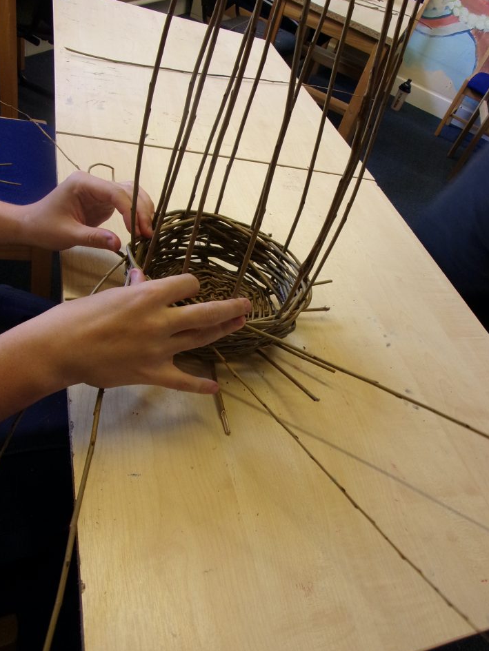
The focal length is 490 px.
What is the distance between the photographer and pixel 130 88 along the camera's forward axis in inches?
42.1

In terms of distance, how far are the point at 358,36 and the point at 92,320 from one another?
84.5 inches

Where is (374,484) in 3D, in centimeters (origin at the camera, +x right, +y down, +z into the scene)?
(15, 18, 56)

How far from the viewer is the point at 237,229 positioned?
70cm

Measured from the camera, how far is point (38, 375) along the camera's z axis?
48cm

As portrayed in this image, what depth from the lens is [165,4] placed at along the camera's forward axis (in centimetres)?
299

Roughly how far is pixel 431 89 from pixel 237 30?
6.79 ft

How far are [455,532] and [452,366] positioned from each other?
262mm

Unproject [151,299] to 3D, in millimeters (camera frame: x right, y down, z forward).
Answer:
(-93, -26, 495)

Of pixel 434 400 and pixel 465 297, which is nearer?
pixel 434 400

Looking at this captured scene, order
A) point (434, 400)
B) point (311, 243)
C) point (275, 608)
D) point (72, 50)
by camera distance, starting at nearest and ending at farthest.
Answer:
point (275, 608)
point (434, 400)
point (311, 243)
point (72, 50)

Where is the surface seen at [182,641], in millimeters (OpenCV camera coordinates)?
(-51, 262, 409)

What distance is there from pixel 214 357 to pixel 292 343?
13 cm

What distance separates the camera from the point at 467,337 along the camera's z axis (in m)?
0.79

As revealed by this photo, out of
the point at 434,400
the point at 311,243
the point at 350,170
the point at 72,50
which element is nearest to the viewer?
the point at 350,170

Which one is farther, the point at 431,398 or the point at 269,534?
the point at 431,398

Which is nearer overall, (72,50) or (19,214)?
(19,214)

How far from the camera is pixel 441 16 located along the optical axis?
3106 millimetres

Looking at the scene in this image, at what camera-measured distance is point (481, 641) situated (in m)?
1.09

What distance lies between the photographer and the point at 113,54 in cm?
116

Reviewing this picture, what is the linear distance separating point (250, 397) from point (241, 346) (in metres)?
0.06

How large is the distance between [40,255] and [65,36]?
0.53m

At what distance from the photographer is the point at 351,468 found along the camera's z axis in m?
0.57
